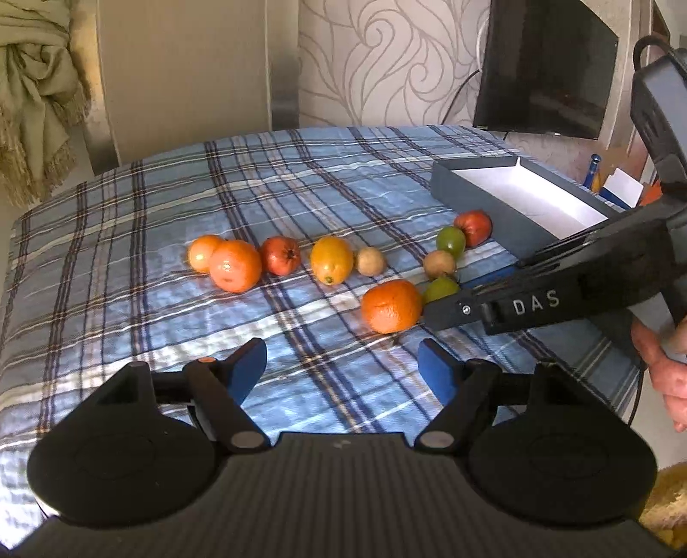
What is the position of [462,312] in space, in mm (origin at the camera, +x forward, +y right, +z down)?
(148, 58, 21)

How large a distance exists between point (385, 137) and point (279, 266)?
37.1cm

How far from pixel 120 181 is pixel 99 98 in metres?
0.19

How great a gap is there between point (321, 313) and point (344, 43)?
57.9cm

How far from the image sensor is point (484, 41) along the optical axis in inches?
24.44

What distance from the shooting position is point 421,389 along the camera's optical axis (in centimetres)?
16.5

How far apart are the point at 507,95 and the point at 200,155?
757mm

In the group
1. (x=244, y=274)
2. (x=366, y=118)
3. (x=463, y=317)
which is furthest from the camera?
(x=366, y=118)

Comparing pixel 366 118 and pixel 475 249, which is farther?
pixel 366 118

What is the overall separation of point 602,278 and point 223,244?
0.22 metres

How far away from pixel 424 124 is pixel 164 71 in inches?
23.90

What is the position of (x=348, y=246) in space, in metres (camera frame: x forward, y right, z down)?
(0.239, 0.004, -0.017)

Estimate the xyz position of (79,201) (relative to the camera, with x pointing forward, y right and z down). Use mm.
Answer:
(309, -345, -89)

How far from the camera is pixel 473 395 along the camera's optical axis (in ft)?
0.26

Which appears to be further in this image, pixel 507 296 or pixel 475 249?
pixel 475 249

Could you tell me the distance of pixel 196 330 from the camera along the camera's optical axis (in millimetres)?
200

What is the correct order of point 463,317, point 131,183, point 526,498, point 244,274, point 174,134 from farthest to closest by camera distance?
point 174,134 → point 131,183 → point 244,274 → point 463,317 → point 526,498

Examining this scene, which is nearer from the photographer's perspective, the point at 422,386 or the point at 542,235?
the point at 422,386

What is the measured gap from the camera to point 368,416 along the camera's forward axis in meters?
0.15

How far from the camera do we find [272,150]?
16.57 inches

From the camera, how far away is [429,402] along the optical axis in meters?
0.16

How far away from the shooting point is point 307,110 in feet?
1.96

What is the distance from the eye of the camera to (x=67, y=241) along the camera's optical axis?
27.3cm
